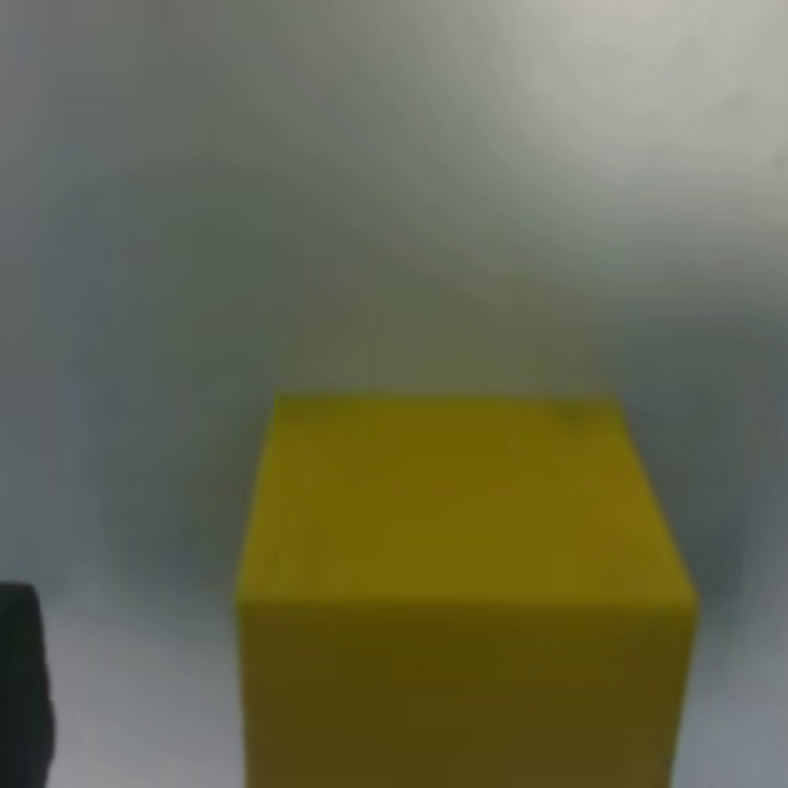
Operator: distance from camera to the yellow block @ column 465, row 589, in millimetres?
Robot: Approximately 105 mm
